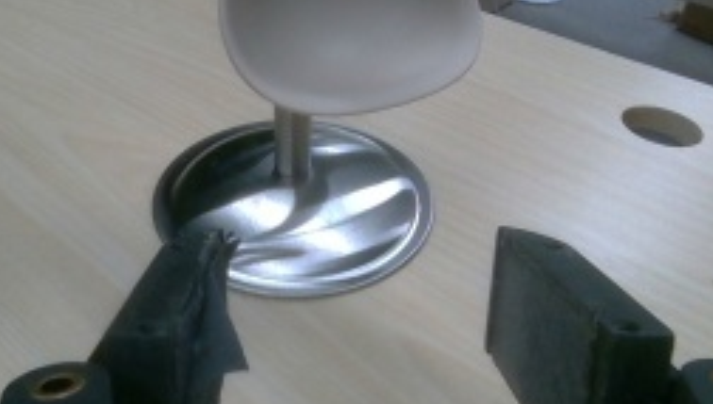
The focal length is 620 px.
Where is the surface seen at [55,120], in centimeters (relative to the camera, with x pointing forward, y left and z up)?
(36.7, 18.6, 5.1)

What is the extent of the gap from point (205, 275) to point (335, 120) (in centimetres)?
31.5

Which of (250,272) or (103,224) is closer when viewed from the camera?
(250,272)

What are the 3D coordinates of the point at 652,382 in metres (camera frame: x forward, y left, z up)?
(0.072, -0.034, -0.021)

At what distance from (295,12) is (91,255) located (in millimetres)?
149

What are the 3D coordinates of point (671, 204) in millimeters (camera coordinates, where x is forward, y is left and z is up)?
(355, -174, -2)

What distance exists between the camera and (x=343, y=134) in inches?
14.51

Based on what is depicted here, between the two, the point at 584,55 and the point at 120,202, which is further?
the point at 584,55

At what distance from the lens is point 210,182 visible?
32.4 cm

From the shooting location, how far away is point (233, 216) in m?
0.306

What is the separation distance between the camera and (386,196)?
327 mm

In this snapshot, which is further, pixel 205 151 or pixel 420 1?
pixel 205 151

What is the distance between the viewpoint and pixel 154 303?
0.075m

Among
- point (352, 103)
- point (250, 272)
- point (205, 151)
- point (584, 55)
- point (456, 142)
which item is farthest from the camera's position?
point (584, 55)

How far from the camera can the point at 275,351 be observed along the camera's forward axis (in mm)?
252

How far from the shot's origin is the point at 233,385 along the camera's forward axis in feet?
0.779

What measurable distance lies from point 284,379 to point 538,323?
6.79 inches

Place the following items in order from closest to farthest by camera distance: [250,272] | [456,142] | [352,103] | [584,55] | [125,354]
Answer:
[125,354] → [352,103] → [250,272] → [456,142] → [584,55]

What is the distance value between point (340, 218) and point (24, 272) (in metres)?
0.152

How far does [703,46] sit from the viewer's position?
2.073 m

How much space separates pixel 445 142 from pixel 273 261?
0.149 m

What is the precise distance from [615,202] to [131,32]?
35.7 centimetres

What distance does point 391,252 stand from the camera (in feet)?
0.978
